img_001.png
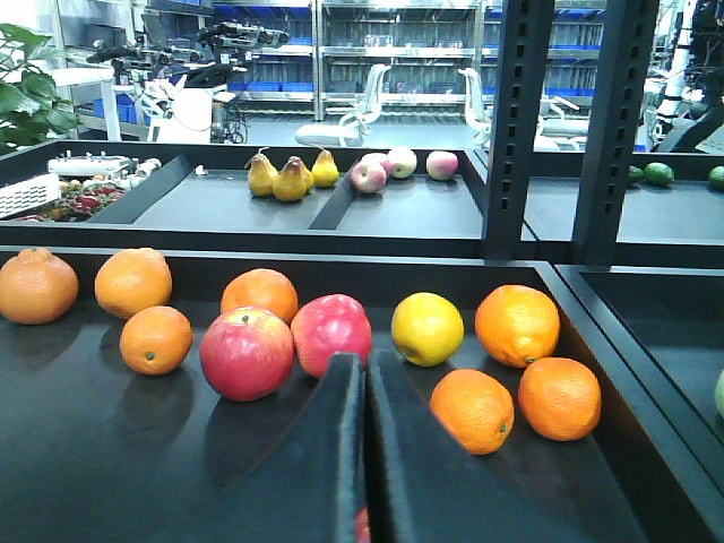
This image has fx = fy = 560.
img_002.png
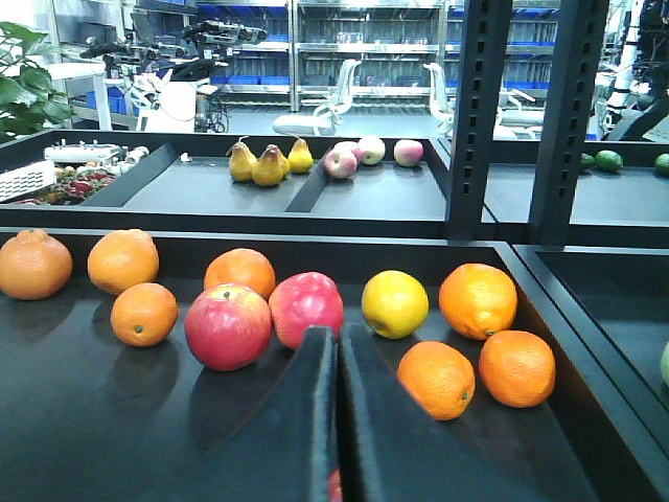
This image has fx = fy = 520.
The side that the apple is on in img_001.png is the left.
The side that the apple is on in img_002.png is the left.
